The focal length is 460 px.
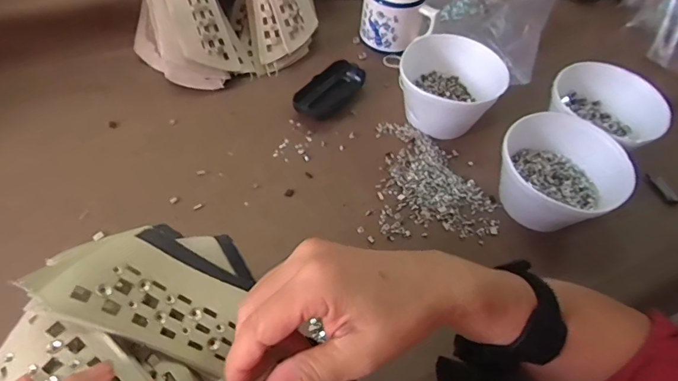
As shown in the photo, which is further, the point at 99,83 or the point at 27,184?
the point at 99,83

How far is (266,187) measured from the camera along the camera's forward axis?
0.525m

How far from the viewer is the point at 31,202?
49.2 cm

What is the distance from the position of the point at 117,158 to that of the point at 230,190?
0.462 feet

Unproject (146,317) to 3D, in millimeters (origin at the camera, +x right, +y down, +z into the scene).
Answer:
(-110, 73, 262)

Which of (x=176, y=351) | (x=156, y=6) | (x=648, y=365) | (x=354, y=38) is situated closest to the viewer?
(x=176, y=351)

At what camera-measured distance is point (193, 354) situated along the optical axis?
0.869 feet

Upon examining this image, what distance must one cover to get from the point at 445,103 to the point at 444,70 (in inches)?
4.43

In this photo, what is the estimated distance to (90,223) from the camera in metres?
0.480

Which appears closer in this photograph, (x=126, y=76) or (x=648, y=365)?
(x=648, y=365)

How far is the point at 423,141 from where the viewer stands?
1.891 feet

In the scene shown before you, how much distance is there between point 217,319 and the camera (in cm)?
27.7

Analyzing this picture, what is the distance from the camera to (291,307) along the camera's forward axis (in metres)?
0.224

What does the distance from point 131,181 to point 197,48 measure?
0.613 feet

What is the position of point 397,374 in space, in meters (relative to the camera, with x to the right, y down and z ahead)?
(0.053, 0.165, 0.408)

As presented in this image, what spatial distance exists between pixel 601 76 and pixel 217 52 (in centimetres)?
48.7

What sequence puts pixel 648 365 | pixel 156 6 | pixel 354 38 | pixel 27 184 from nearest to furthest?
pixel 648 365, pixel 27 184, pixel 156 6, pixel 354 38

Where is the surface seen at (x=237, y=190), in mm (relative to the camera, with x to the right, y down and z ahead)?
(-115, 0, 520)

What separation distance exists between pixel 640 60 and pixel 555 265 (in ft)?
1.529

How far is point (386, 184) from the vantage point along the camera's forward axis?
0.539 metres

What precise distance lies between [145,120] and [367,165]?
11.05 inches

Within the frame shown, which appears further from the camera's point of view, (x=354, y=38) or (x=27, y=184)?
(x=354, y=38)

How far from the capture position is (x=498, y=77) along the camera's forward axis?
57.0 centimetres
